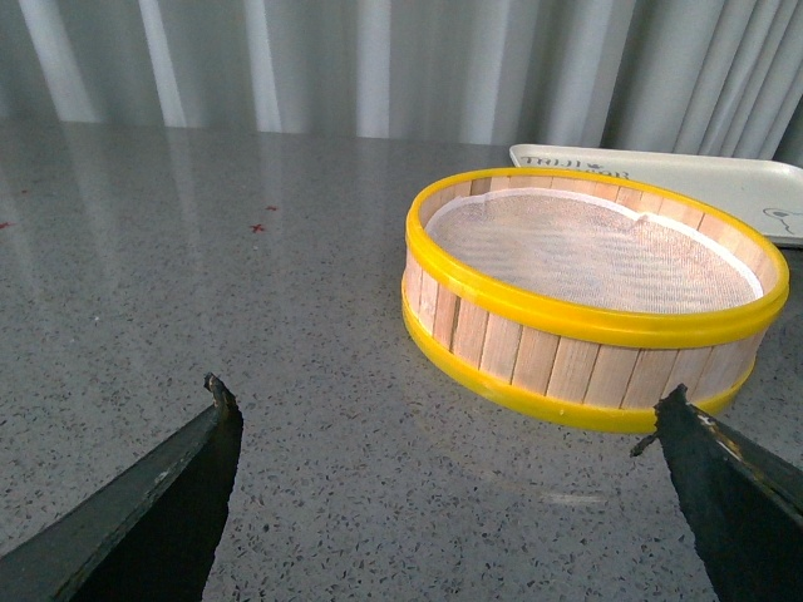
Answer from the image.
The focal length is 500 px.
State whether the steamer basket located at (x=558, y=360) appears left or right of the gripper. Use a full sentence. With the gripper as reference, the steamer basket located at (x=558, y=360) sits to the right.
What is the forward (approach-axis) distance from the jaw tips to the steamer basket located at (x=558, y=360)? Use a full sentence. The approach-axis offset between the TCP and the steamer basket located at (x=558, y=360) is 4.5 in.
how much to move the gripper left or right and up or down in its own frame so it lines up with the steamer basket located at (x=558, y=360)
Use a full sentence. Aligning the claw with the steamer basket located at (x=558, y=360) in the gripper frame takes 2.6 in right and 2.8 in down.
